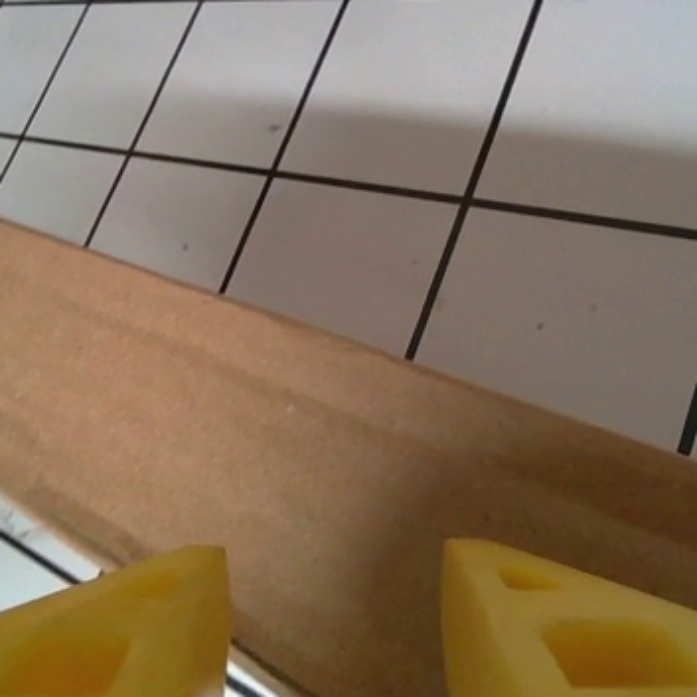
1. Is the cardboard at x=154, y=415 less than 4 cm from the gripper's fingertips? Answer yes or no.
no
